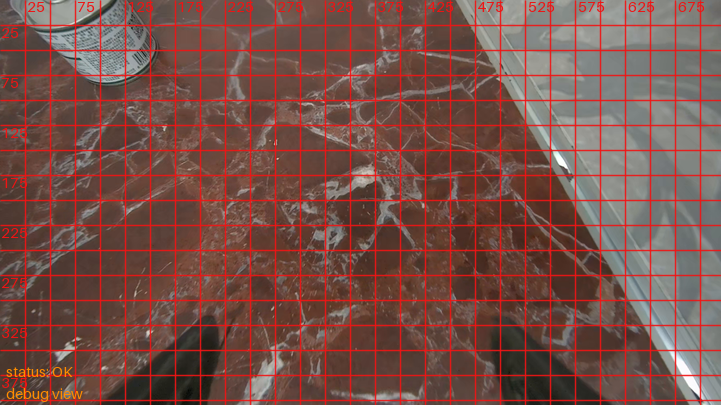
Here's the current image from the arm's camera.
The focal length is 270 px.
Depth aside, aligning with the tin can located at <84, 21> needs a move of 214 mm to the left and 90 mm up.
